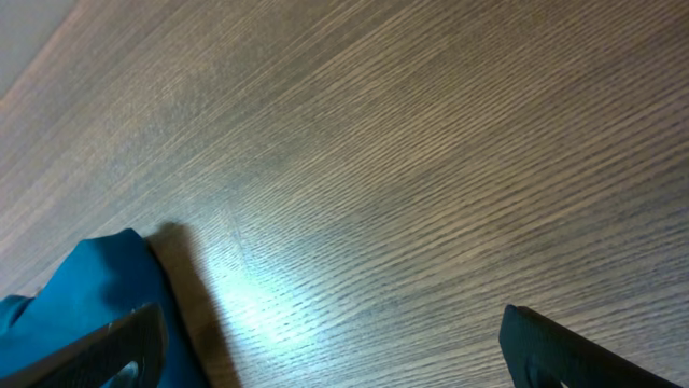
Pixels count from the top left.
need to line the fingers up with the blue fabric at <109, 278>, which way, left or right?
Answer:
Hmm, left.
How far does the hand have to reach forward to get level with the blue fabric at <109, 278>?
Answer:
10.1 cm ahead.
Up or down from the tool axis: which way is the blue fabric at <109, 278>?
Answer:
It's down.
